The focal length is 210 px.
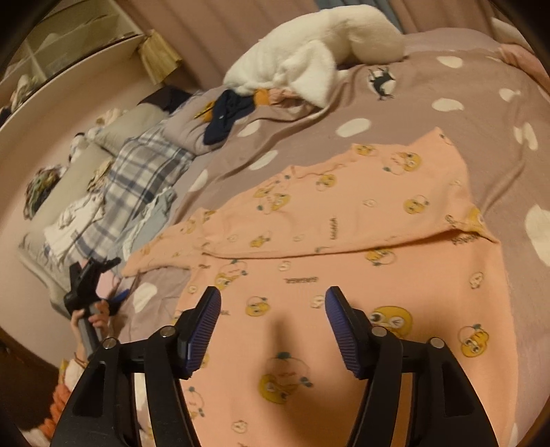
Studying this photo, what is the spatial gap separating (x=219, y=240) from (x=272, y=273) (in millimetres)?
117

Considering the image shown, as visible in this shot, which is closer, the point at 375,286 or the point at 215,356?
the point at 375,286

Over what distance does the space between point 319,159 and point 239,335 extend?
10.47 inches

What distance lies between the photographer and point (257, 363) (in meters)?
0.15

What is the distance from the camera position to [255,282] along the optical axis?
210mm

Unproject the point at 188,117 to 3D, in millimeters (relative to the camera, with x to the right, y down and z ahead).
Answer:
(-353, -484, 719)

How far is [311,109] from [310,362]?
1.606ft

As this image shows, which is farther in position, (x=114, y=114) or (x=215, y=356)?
(x=114, y=114)

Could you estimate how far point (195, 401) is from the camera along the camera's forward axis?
14.6cm

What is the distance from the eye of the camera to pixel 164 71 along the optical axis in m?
0.97

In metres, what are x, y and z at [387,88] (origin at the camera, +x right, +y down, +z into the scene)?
(0.239, -0.310, 0.319)

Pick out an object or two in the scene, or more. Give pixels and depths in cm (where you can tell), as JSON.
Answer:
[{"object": "dotted mauve blanket", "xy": [446, 113]}, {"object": "white fleece", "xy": [309, 58], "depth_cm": 35.3}, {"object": "navy garment", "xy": [223, 117], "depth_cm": 58.0}, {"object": "plaid pillow", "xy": [144, 172], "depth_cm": 62.7}]

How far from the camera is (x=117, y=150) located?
2.740 ft

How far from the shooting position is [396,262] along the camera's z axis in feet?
0.47

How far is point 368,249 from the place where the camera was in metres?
0.17

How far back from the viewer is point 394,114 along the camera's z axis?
279 millimetres

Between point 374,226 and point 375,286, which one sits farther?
point 374,226

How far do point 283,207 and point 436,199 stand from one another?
0.594ft
